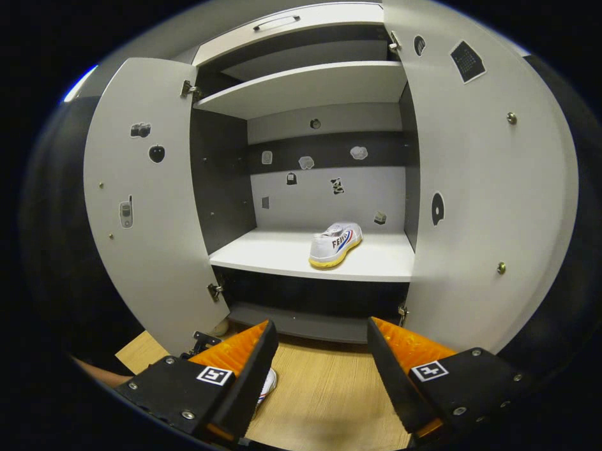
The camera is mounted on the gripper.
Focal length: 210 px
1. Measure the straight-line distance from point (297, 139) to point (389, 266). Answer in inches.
~19.3in
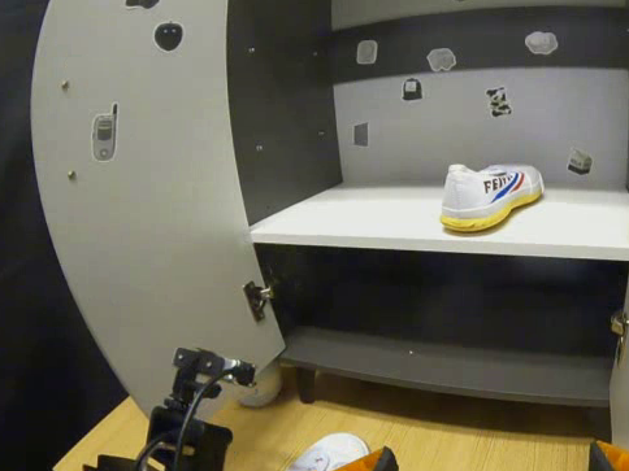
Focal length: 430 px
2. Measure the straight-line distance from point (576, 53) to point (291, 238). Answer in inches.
~20.2in
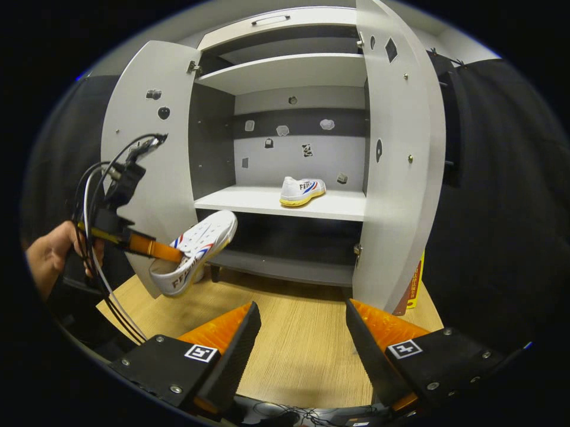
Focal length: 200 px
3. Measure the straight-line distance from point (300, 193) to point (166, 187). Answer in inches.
~13.6in
